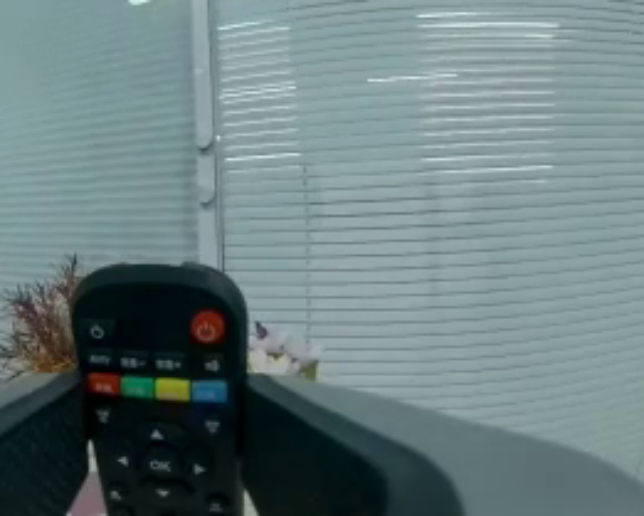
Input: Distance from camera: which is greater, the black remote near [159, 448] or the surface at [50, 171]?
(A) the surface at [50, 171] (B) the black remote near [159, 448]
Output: A
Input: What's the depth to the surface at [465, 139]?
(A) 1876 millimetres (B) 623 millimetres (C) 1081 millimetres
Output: B
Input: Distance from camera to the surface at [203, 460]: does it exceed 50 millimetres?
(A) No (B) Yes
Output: B
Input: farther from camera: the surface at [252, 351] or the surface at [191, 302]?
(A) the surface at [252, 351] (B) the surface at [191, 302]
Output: A
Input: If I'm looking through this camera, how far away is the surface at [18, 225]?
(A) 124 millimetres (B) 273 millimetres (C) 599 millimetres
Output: C
